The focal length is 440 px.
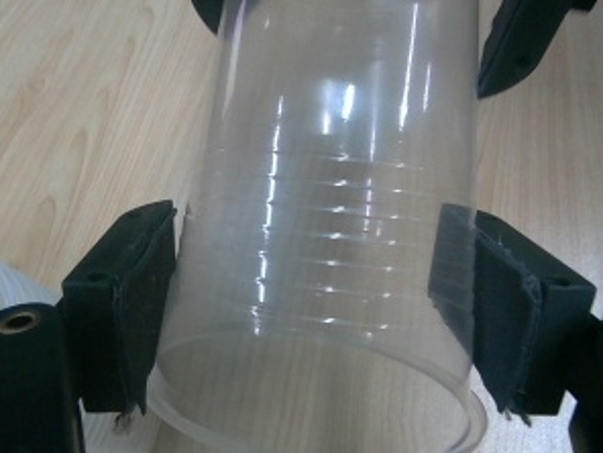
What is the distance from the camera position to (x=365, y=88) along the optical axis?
75 millimetres

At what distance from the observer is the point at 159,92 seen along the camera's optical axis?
0.272m

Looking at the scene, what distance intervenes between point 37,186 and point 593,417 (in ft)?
0.904

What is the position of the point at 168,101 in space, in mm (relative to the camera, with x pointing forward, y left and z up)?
(268, 83, 78)

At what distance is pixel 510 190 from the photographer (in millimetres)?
207

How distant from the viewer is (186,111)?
10.27 inches

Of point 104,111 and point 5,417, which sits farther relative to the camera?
point 104,111

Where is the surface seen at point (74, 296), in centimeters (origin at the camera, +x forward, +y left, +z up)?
(6.7, 3.6, -1.1)

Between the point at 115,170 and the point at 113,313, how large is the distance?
0.658 feet

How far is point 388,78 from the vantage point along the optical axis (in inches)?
2.97

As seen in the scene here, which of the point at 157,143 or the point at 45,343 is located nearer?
the point at 45,343

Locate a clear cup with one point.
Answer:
(333, 180)

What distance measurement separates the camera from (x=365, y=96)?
75 mm

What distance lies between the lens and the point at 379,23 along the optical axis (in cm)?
7.6

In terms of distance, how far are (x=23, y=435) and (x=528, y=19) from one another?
99 mm

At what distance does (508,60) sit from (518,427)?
13.1 cm

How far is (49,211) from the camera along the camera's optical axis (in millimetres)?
240

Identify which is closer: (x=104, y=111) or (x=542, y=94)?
(x=542, y=94)
